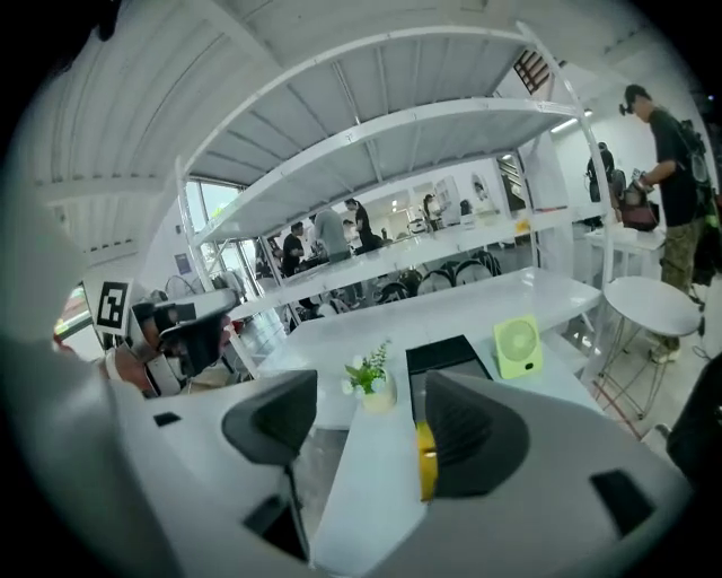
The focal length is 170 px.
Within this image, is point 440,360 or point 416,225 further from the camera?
point 416,225

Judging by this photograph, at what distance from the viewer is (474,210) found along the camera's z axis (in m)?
3.408

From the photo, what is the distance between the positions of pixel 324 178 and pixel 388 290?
942mm

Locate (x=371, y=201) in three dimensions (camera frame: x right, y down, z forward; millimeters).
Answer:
(227, -3380, 6203)

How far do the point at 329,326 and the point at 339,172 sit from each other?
933 millimetres

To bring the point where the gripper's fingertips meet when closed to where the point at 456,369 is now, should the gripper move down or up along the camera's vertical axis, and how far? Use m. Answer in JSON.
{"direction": "down", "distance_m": 0.173}

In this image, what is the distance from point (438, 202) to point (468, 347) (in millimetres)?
5703

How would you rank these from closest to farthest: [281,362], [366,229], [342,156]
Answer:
[342,156], [281,362], [366,229]

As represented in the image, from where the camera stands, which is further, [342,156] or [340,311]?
[340,311]

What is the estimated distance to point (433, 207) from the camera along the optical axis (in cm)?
492.7

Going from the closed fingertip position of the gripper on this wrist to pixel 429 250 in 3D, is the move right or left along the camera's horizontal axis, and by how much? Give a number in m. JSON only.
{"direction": "right", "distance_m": 0.201}

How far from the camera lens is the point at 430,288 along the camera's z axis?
1.293 meters

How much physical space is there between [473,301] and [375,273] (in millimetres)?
664

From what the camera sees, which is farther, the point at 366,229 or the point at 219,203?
the point at 219,203

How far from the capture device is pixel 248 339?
3.004 meters

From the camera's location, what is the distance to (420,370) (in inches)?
17.61

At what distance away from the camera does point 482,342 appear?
55.3 centimetres

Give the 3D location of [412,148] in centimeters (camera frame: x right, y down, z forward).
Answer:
(20.7, -62.4, 61.9)

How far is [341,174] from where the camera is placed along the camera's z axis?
72.2 centimetres

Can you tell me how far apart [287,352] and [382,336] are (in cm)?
60.0

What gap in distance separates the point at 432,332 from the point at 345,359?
41.7 centimetres

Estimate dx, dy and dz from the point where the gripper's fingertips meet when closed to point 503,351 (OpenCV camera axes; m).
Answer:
(0.387, 0.123, 0.270)

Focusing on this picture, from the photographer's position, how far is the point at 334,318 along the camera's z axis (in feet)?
4.149

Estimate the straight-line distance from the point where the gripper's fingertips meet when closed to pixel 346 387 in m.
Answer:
0.337

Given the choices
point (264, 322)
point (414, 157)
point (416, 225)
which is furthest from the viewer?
point (416, 225)

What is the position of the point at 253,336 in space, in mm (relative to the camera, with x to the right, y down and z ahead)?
(-2336, 1016, 3076)

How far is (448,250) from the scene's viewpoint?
0.486 meters
